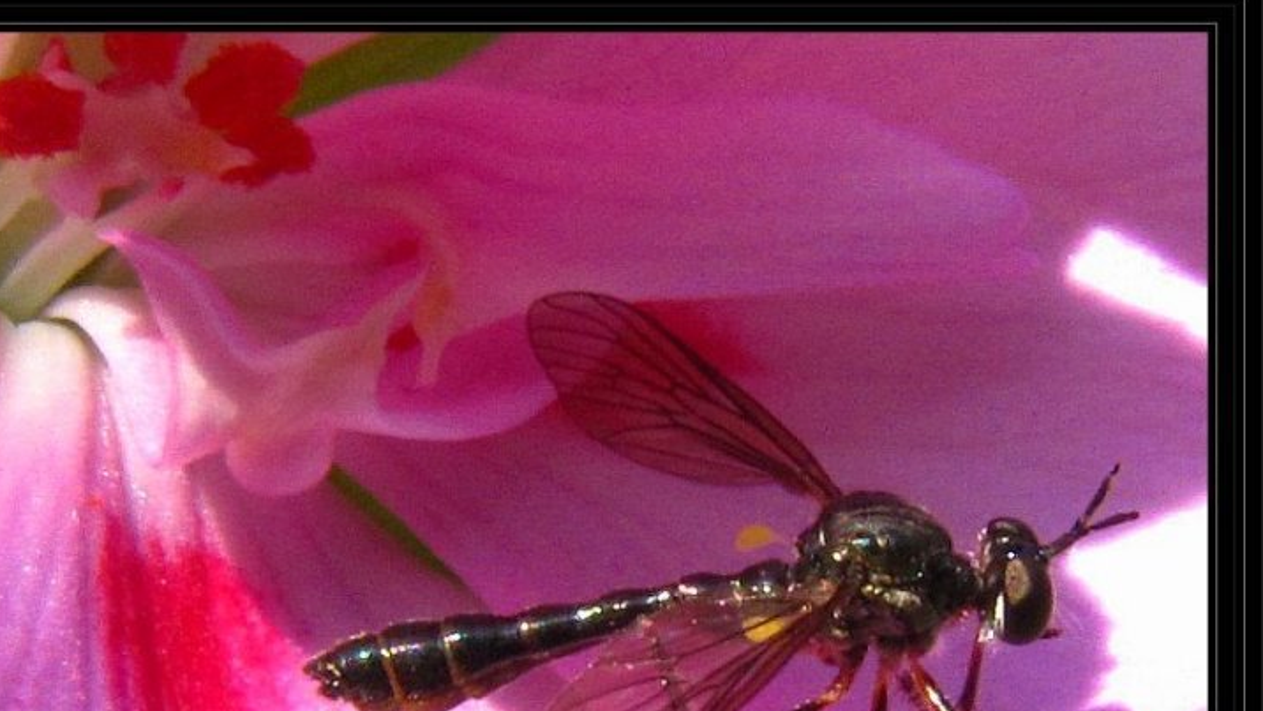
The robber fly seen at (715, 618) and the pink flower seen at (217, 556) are 0.7 cm apart.
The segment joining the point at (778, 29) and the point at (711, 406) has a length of 0.7 cm.
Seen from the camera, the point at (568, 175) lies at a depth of 4.8 cm.
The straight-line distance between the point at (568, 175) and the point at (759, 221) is 0.3 cm.
